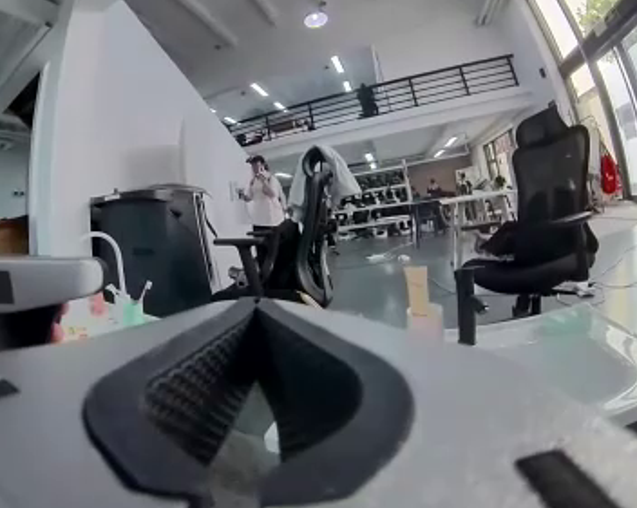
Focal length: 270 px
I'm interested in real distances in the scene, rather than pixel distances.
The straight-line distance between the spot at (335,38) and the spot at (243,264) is six hundred seventy centimetres.
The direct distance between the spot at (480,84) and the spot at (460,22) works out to one hundred fifty-seven centimetres.
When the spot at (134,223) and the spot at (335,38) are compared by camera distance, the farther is the spot at (335,38).
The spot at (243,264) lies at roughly one hundred twenty-two centimetres from the camera.
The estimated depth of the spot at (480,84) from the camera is four hundred seventy-four centimetres.
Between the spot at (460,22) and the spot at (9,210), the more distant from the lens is the spot at (460,22).
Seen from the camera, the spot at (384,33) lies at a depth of five hundred six centimetres.
